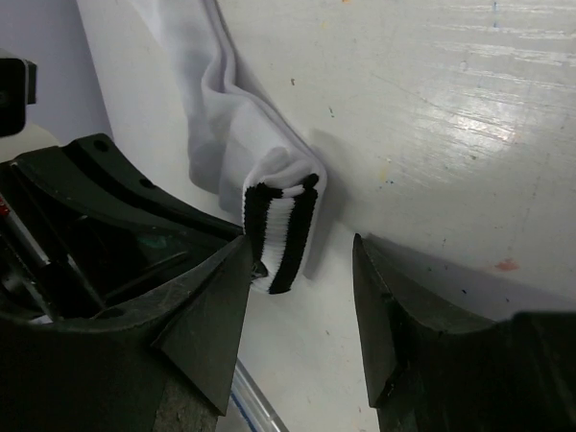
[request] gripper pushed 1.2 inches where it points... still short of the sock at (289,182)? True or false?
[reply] false
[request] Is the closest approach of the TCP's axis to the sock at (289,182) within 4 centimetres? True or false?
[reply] true
